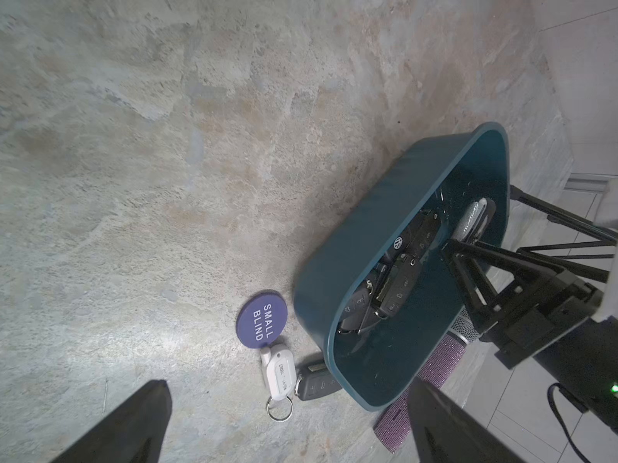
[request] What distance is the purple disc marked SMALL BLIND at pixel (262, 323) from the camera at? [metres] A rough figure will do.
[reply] 0.21 m
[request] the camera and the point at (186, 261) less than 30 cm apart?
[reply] Yes
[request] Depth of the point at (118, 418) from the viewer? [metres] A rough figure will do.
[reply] 0.07 m
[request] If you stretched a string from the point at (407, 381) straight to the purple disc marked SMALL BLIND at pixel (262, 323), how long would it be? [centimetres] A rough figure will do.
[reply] 16 cm
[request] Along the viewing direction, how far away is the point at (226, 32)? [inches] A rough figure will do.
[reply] 6 in
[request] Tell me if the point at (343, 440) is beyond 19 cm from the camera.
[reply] Yes
